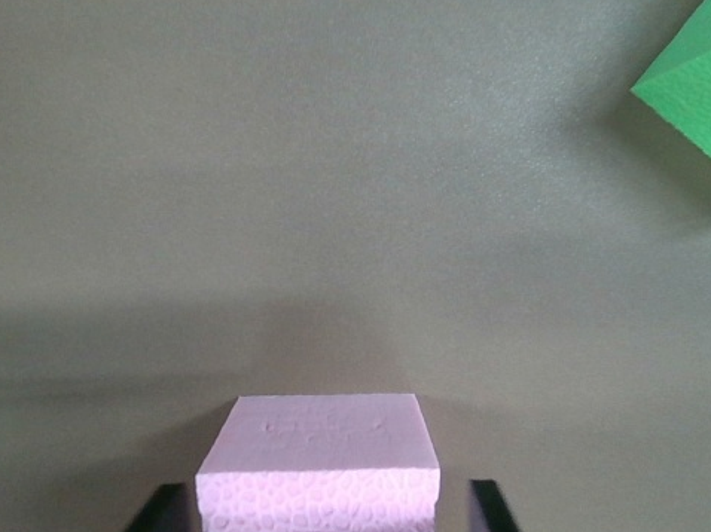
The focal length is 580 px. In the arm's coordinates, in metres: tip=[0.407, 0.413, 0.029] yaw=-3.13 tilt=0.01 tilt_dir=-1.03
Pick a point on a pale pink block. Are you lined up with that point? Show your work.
Pale pink block: at (317, 446)
Spot straight below the gripper: (328, 499)
Gap right in the image: about -0.002 m
Gap up in the image: about 0.021 m
Image right, in the arm's axes = (cos(yaw), sin(yaw)) = (cos(-3.13), sin(-3.13)) = (-1.000, -0.012)
Image up, in the arm's axes = (-sin(yaw), cos(yaw)) = (0.012, -1.000)
Move = gap right * image right + gap up * image up = -0.002 * (-1.000, -0.012) + 0.021 * (0.012, -1.000) = (0.002, -0.021) m
Target = tip + move = (0.407, 0.413) + (0.002, -0.021) = (0.409, 0.392) m
Distance to move = sqrt(0.002^2 + (-0.021)^2) = 0.021 m
Lined up (within 0.02 m)? 0.021 >= 0.02, so no
